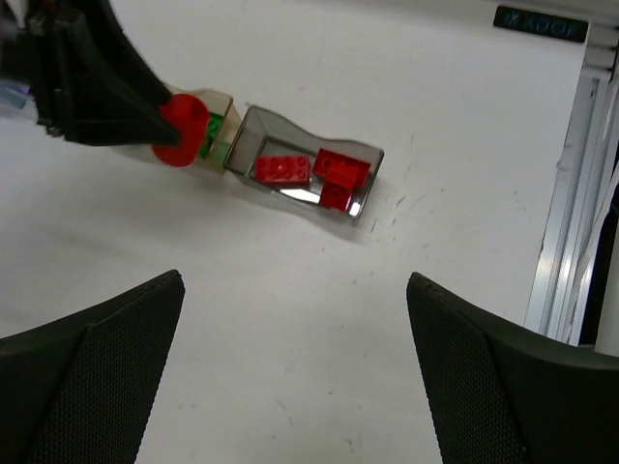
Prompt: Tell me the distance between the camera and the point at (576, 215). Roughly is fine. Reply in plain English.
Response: I'd estimate 43 centimeters.

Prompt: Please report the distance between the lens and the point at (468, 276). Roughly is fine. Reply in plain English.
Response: It's about 43 centimeters away.

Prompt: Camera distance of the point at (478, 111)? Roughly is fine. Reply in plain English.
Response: Around 46 centimeters.

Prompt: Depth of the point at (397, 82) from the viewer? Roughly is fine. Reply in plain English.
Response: It's 48 centimeters away.

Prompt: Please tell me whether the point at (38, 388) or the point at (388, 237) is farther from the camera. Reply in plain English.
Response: I think the point at (388, 237).

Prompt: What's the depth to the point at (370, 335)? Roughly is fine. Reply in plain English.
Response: Approximately 43 centimeters.

